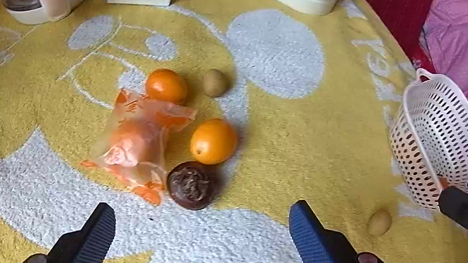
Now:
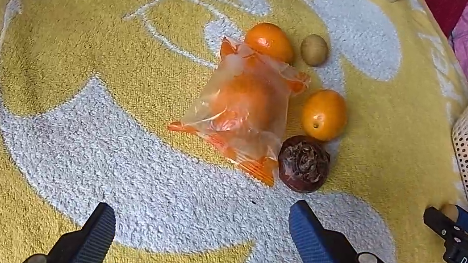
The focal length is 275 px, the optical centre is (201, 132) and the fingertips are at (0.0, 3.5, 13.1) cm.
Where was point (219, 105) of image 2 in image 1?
[109, 144]
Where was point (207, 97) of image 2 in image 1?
[105, 138]
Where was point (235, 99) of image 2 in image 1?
[118, 139]
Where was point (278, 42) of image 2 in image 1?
[171, 84]
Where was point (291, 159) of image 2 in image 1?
[176, 182]
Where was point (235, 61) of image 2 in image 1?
[122, 108]
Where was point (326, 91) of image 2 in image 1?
[213, 120]
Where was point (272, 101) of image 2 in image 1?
[148, 138]
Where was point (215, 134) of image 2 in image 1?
[110, 167]
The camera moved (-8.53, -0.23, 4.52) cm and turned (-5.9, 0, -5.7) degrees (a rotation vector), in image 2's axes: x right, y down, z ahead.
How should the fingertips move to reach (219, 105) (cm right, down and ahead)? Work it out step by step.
In image 1: (109, 144)
Lens distortion: small
Corrected for the turn = (109, 144) rotated by (5.9, 0, 5.7) degrees = (109, 106)
Disparity in x = 109 − 219 = -110 px
Pixels from centre = 109 − 201 = -92 px
Depth = (focal length × move right − pixels from centre × move ahead) ÷ disparity = (275 × (-8.53) − (-92) × 4.52) ÷ (-110) = (-2345.75 − (-415.84)) ÷ (-110) = -1929.91 ÷ (-110) = 17.5 cm
Right of the camera = (x − centre x) × depth ÷ focal length = (219 − 201) × 17.5 ÷ 275 = 1.1 cm
Down from the camera = (y − centre y) × depth ÷ focal length = (105 − 132) × 17.5 ÷ 275 = -1.7 cm
From the fingertips = (right, down, depth) − fingertips = (1.1, -1.7, 17.5) − (0.0, 3.5, 13.1) = (1.1, -5.2, 4.4) cm
Between the fingers? no
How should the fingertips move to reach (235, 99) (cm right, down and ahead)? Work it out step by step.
In image 1: (118, 139)
Lens distortion: small
Corrected for the turn = (118, 139) rotated by (5.9, 0, 5.7) degrees = (119, 102)
Disparity in x = 119 − 235 = -116 px
Pixels from centre = 119 − 201 = -82 px
Depth = (focal length × move right − pixels from centre × move ahead) ÷ disparity = (275 × (-8.53) − (-82) × 4.52) ÷ (-116) = (-2345.75 − (-370.64)) ÷ (-116) = -1975.11 ÷ (-116) = 17.0 cm
Right of the camera = (x − centre x) × depth ÷ focal length = (235 − 201) × 17.0 ÷ 275 = 2.1 cm
Down from the camera = (y − centre y) × depth ÷ focal length = (99 − 132) × 17.0 ÷ 275 = -2.0 cm
From the fingertips = (right, down, depth) − fingertips = (2.1, -2.0, 17.0) − (0.0, 3.5, 13.1) = (2.1, -5.5, 3.9) cm
Between the fingers? no
